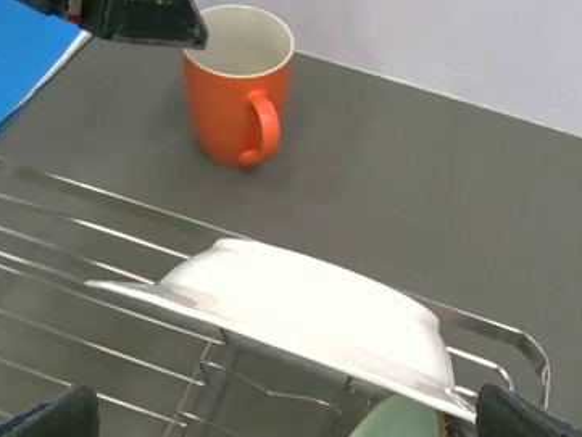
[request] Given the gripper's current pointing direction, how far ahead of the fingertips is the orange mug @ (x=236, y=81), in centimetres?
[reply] 32.3
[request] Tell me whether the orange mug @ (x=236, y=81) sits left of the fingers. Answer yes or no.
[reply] Yes.
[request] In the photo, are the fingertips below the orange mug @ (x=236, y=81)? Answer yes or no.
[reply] Yes.
